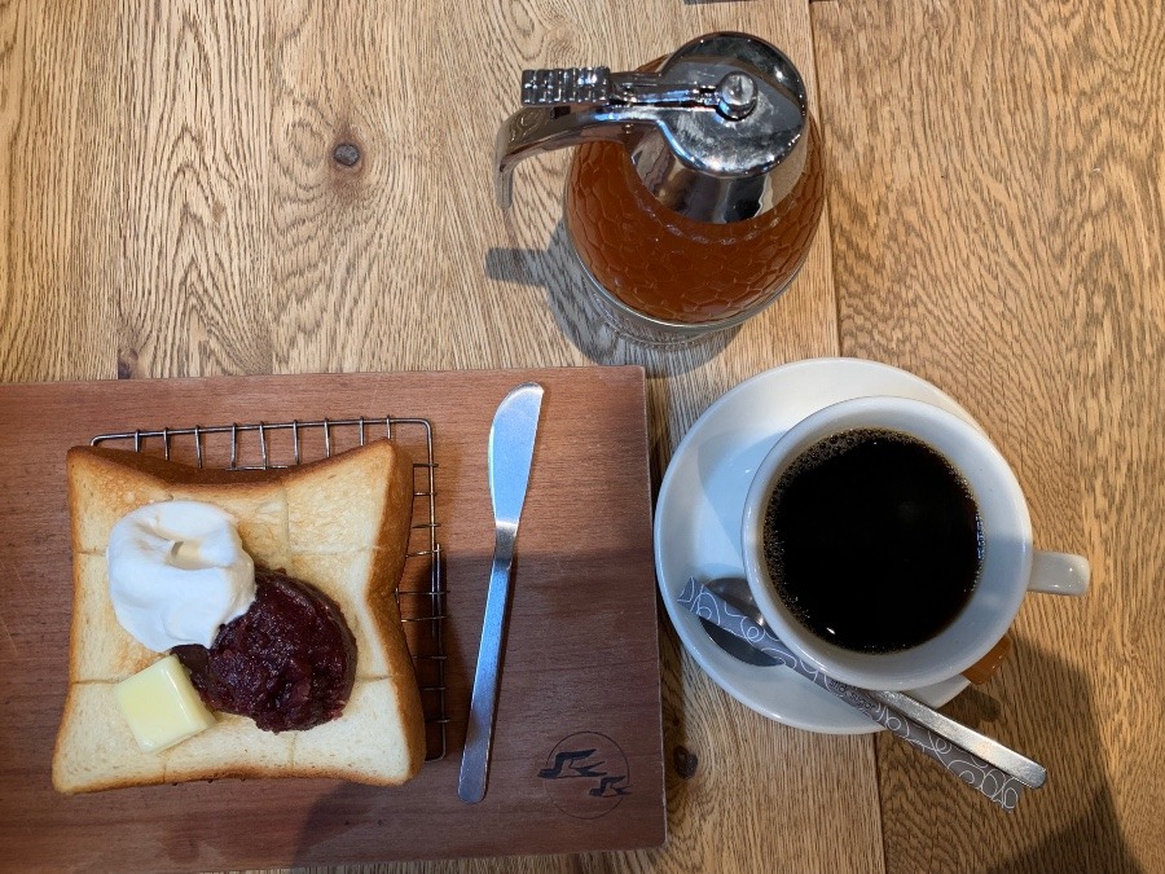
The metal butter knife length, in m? 0.170 m.
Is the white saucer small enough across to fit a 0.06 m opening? No.
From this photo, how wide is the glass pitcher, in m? 0.108 m.
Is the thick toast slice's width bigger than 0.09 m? Yes.
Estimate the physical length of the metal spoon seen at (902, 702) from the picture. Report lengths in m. 0.145 m.
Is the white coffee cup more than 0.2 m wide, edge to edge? No.
